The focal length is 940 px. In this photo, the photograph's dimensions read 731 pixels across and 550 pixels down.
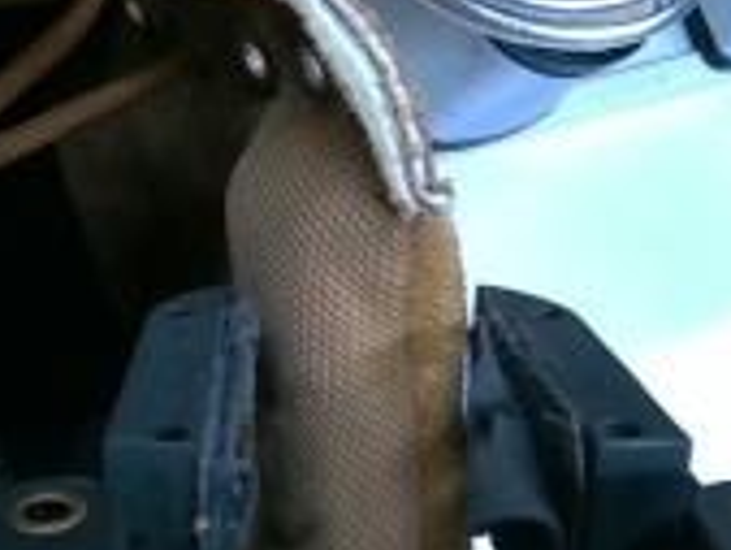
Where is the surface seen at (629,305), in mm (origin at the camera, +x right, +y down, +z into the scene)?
(78, 9, 290)

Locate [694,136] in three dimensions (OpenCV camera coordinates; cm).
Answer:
(10.5, -4.4, 31.6)

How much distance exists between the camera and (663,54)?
0.306 meters

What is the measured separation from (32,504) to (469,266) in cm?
21.0

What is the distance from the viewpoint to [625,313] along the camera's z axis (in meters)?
0.288

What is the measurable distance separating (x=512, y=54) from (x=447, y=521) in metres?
0.157

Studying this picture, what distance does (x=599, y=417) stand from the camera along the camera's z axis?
0.079 metres

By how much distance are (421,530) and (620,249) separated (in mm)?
225

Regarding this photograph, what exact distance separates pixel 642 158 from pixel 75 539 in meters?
0.268

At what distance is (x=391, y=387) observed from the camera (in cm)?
8.4

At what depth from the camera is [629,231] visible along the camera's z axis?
0.972 ft

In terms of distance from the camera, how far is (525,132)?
0.288 meters

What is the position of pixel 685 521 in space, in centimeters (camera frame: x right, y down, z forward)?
(2.5, 1.9, 7.5)

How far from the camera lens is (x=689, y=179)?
311mm

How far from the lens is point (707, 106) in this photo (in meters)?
0.321

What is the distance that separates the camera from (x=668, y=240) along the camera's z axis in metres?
0.302
